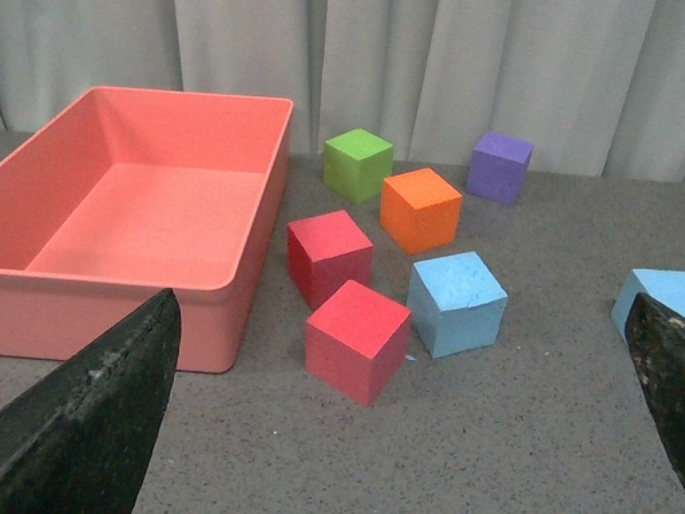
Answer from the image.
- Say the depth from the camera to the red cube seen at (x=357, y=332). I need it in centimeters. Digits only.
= 39.3
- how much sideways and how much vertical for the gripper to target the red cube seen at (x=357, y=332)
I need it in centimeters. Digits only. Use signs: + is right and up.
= (-0.3, -20.3)
